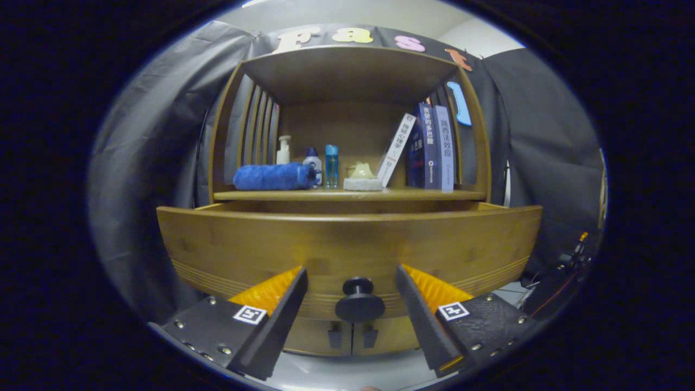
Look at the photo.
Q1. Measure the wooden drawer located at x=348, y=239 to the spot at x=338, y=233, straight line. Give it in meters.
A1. 0.010 meters

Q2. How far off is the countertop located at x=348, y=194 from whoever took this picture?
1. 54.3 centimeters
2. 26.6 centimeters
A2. 2. 26.6 centimeters

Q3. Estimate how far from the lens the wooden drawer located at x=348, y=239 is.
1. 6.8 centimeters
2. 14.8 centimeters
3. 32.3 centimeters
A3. 2. 14.8 centimeters

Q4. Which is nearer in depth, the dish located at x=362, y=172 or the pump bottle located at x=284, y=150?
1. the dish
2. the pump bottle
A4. 1. the dish

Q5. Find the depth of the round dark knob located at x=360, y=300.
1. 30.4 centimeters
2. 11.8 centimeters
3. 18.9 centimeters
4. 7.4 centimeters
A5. 2. 11.8 centimeters

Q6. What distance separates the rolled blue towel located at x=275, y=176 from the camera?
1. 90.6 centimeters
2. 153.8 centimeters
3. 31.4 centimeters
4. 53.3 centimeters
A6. 3. 31.4 centimeters

